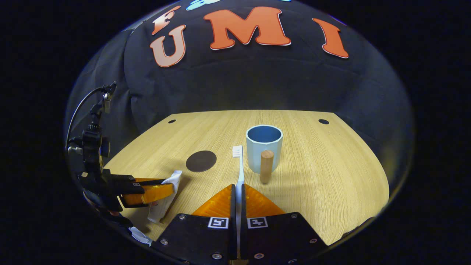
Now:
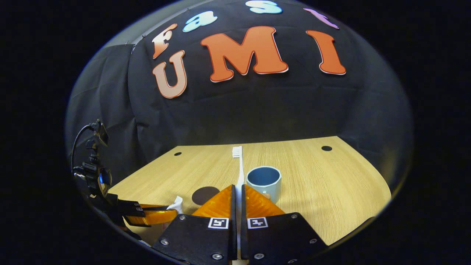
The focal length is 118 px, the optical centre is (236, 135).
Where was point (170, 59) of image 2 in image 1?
[170, 33]
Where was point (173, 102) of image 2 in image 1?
[169, 70]
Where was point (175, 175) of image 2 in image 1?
[169, 142]
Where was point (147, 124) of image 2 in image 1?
[141, 95]
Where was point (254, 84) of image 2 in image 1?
[255, 53]
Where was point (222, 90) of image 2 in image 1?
[221, 57]
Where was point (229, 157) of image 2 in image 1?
[225, 122]
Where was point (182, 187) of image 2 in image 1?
[176, 152]
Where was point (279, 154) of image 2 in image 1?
[275, 121]
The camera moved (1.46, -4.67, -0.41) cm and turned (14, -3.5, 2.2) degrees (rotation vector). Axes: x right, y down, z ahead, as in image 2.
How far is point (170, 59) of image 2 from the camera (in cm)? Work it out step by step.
In image 1: (170, 33)
Lens distortion: too large to triangulate
Estimated depth ≈ 44.7 cm
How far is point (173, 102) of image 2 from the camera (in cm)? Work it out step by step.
In image 1: (169, 70)
Lens distortion: too large to triangulate
Estimated depth ≈ 59.7 cm
